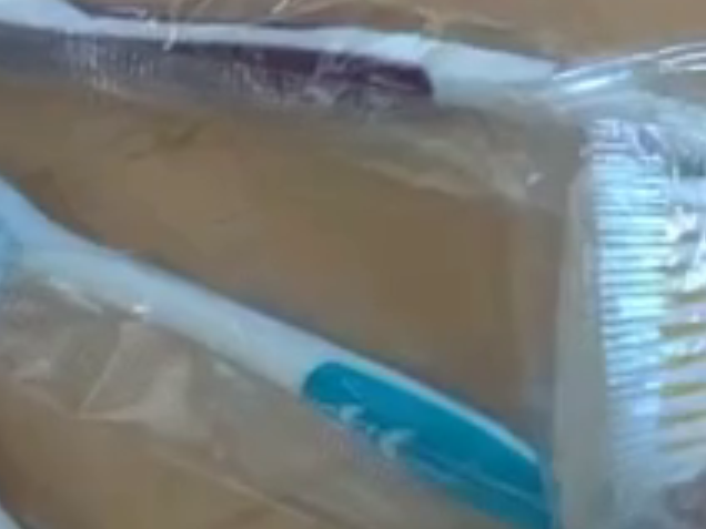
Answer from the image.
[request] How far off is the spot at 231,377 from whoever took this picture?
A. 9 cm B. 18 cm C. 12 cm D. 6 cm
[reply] C. 12 cm
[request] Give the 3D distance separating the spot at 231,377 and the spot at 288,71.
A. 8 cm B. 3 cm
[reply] B. 3 cm
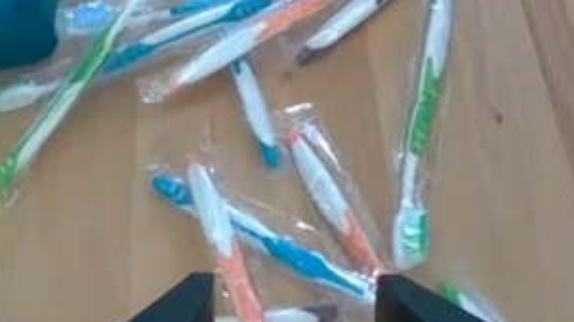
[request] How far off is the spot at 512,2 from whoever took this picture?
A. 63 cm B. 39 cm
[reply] B. 39 cm
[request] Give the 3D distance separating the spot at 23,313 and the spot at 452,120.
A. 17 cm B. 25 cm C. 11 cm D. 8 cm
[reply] B. 25 cm
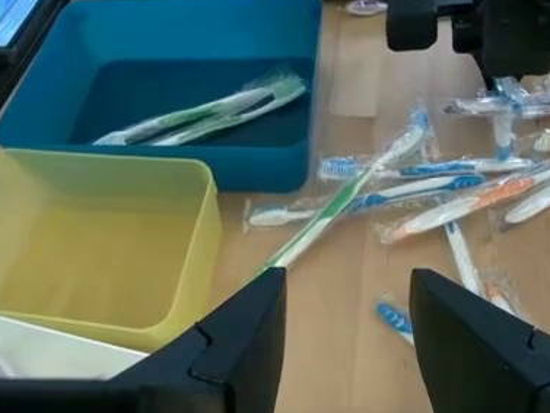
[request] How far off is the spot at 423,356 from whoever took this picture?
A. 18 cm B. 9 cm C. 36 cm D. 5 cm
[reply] B. 9 cm
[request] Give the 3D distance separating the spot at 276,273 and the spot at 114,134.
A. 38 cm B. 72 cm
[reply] A. 38 cm
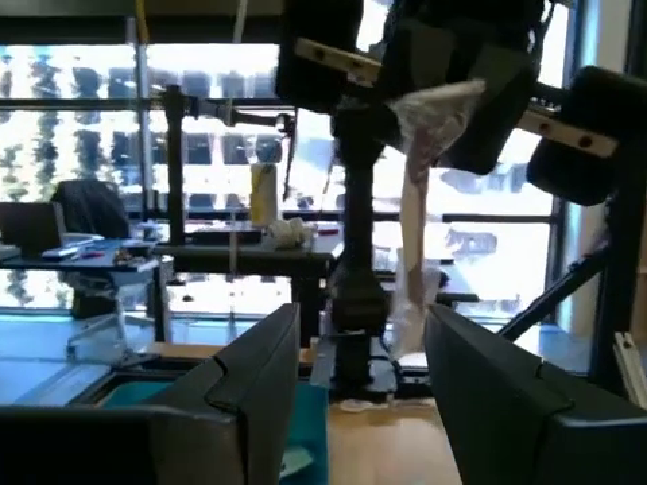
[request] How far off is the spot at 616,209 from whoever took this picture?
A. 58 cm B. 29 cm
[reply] A. 58 cm
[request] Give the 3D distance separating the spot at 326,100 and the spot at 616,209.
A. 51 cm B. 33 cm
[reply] A. 51 cm
